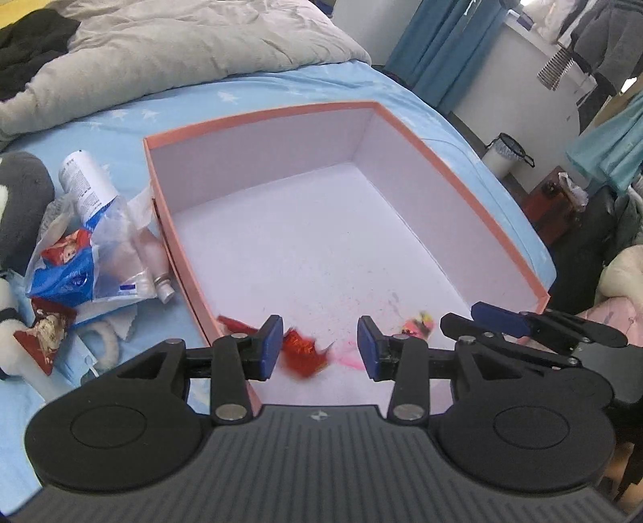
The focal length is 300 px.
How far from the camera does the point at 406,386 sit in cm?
7.1

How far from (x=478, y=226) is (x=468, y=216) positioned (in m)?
0.017

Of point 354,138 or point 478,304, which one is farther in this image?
point 354,138

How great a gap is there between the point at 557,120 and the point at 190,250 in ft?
7.129

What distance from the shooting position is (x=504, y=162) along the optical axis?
5.436 ft

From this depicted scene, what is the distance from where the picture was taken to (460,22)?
1.393 m

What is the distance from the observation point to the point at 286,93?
51.9 cm

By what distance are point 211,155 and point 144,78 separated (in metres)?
0.265

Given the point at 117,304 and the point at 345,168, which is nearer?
the point at 117,304

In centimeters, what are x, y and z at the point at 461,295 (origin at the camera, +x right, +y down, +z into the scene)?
(19.0, 5.8, 37.6)

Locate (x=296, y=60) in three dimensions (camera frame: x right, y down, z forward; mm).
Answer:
(-55, -423, 568)

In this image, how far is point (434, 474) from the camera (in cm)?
4.0

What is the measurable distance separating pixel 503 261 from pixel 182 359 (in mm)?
339

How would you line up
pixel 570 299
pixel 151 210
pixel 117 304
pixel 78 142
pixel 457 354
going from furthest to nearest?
pixel 570 299 > pixel 78 142 > pixel 151 210 > pixel 117 304 > pixel 457 354

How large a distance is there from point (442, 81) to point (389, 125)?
1927 millimetres

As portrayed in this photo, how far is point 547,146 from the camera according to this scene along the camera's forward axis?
1513mm

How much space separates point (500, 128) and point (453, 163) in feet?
5.547

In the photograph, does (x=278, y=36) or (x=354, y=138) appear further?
(x=278, y=36)

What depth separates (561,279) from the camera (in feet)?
3.734

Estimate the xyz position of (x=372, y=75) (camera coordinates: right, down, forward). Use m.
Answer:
(0.135, -0.475, 0.702)

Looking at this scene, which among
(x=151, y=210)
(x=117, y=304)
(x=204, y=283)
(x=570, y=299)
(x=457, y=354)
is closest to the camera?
(x=457, y=354)

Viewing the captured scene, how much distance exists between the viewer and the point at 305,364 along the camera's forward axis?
0.281 metres

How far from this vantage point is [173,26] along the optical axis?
1.277 feet
